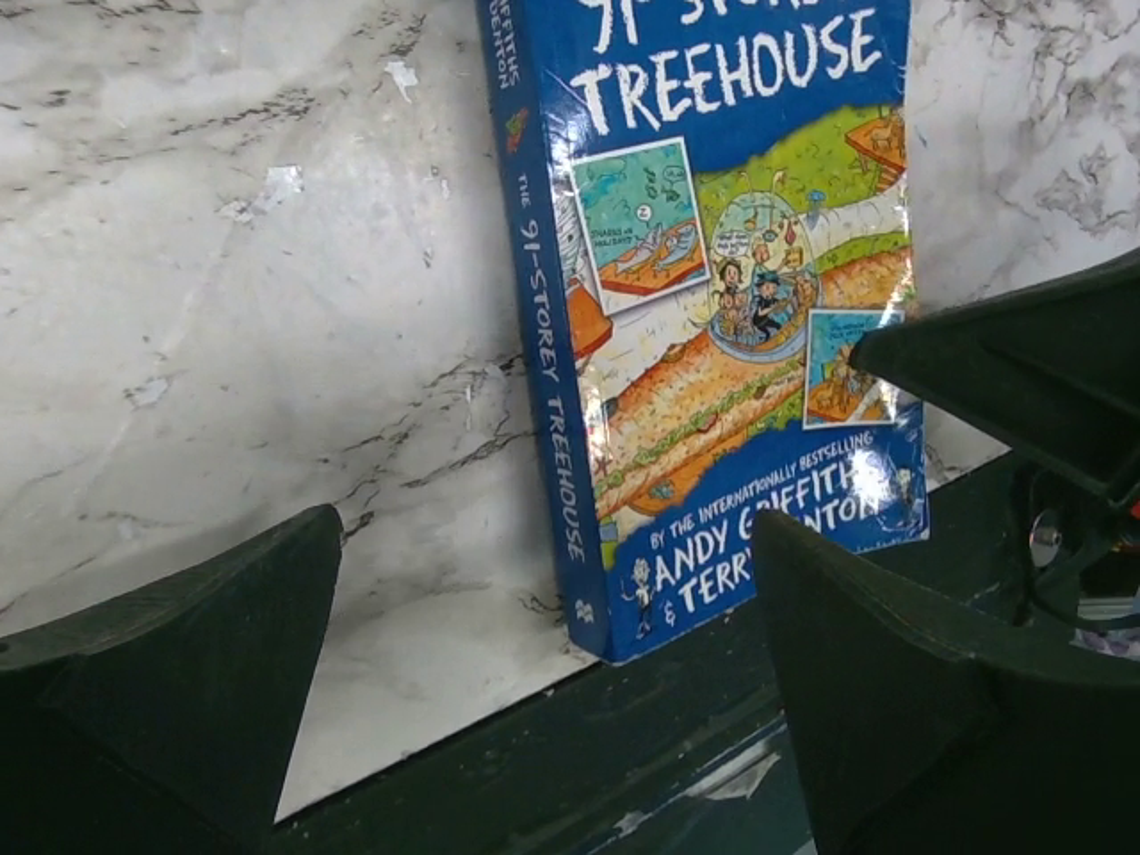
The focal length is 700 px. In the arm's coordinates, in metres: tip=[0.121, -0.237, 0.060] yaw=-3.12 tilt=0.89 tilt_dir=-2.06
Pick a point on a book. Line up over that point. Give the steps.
Book: at (702, 152)
Where the gripper would land: (456, 485)
Offset right in the picture ≈ 0.061 m
Offset up in the picture ≈ 0.090 m
Picture right, in the arm's axes = (cos(yaw), sin(yaw)) = (cos(-3.12), sin(-3.12)) = (-1.000, -0.022)
Picture up, in the arm's axes = (-sin(yaw), cos(yaw)) = (0.022, -1.000)
Move = offset right · picture right + offset up · picture up = 0.061 · (-1.000, -0.022) + 0.090 · (0.022, -1.000) = (-0.059, -0.091) m
Target = tip + move = (0.121, -0.237) + (-0.059, -0.091) = (0.062, -0.328) m
Distance to move = √((-0.059)² + (-0.091)²) = 0.108 m
Lined up before the move (within 0.02 m)? 0.108 ≥ 0.02, so no
